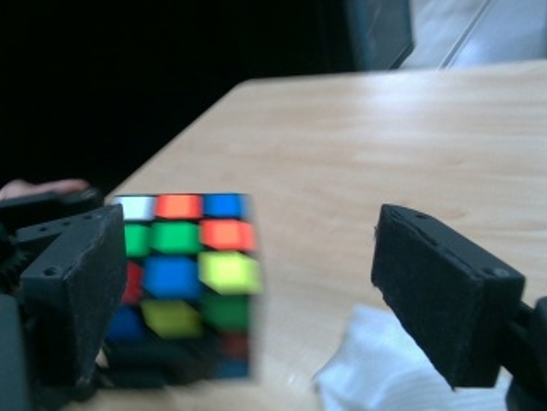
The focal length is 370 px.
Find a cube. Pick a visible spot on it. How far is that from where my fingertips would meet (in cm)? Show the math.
Where the fingertips would meet: at (248, 226), depth: about 11.2 cm
Cube: at (188, 276), depth: about 13.0 cm
Forward = object depth - fingertip depth = 13.0 - 11.2 = 1.8 cm
Right of the fingertips: about -1.9 cm
Down from the fingertips: about 1.8 cm
Distance = sqrt(forward^2 + right^2 + down^2) = sqrt(1.8^2 + (-1.9)^2 + 1.8^2) = 3.2 cm
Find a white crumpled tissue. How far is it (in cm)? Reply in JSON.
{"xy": [373, 360], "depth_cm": 22.4}
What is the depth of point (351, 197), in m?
0.34
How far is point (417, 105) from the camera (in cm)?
41.4
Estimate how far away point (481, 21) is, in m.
1.91
